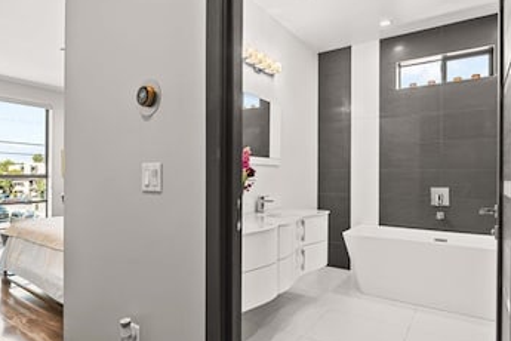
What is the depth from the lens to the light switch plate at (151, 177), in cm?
137.8
